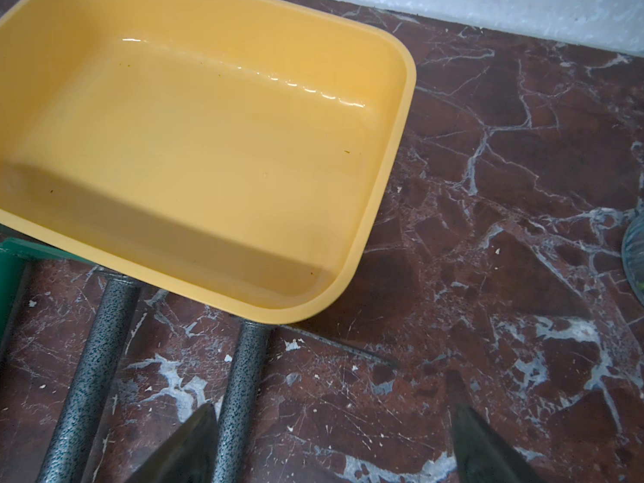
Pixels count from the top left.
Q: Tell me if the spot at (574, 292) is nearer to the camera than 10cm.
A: No.
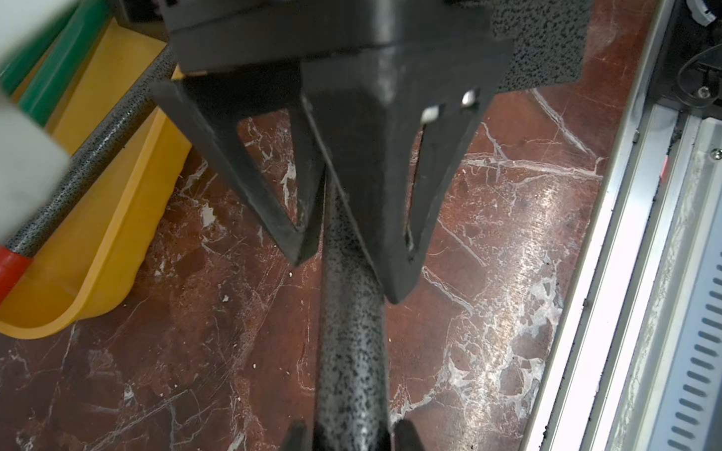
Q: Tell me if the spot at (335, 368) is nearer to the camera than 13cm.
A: Yes.
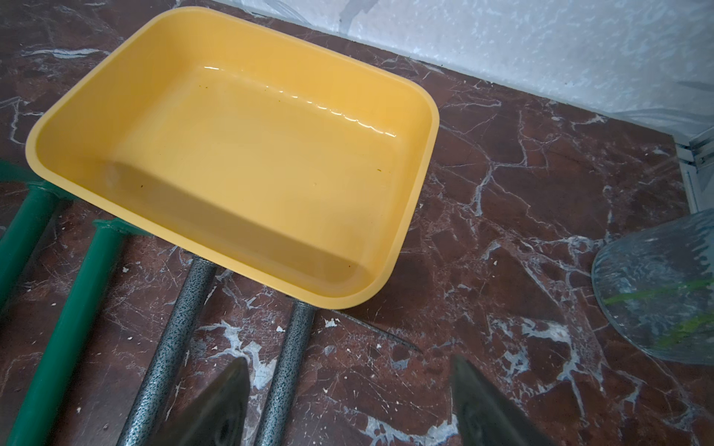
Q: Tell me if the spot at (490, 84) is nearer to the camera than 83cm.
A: Yes.
